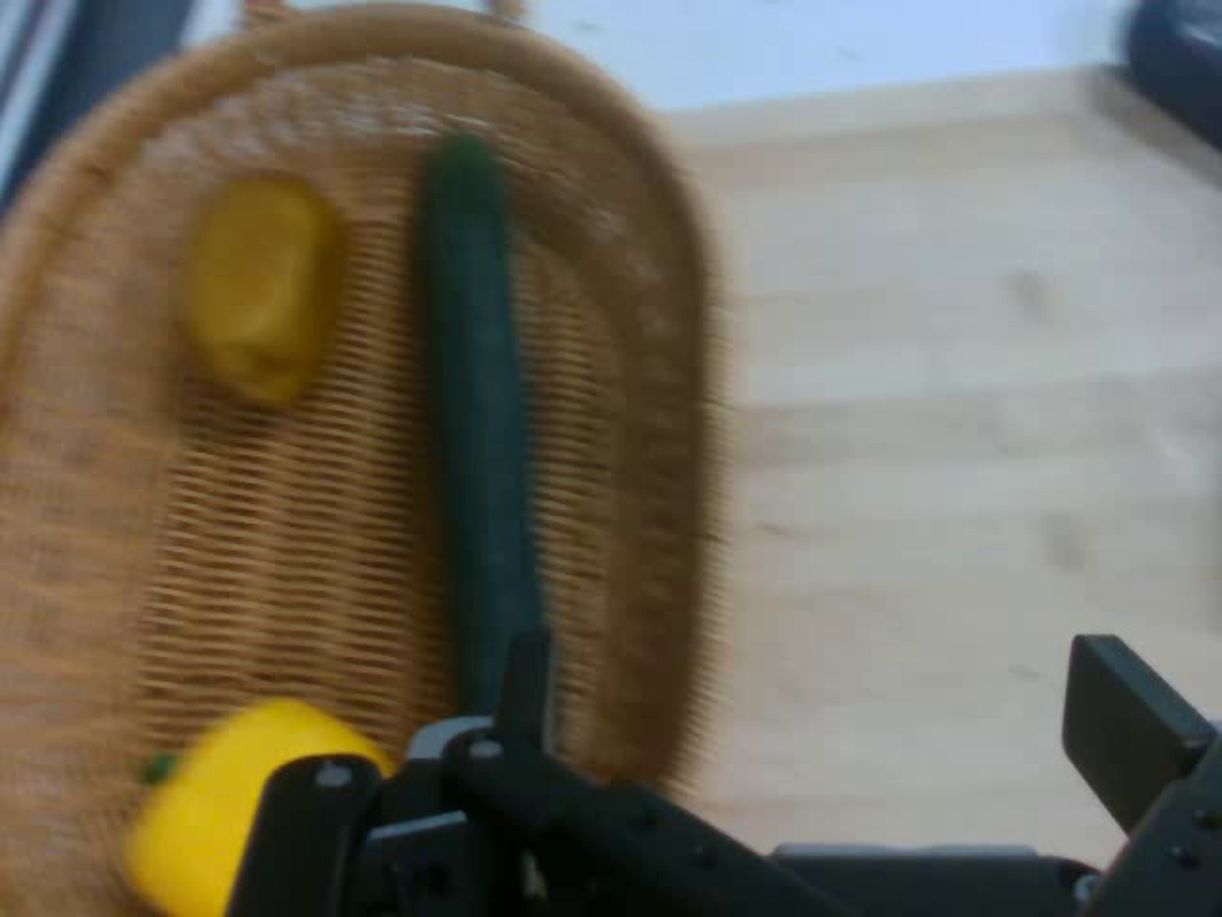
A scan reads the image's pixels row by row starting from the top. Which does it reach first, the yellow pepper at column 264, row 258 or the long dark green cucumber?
the yellow pepper
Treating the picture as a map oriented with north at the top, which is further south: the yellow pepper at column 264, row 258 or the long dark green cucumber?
the long dark green cucumber
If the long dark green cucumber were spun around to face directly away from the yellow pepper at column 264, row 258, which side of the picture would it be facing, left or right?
right
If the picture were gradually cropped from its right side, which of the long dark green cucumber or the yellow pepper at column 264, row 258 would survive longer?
the yellow pepper
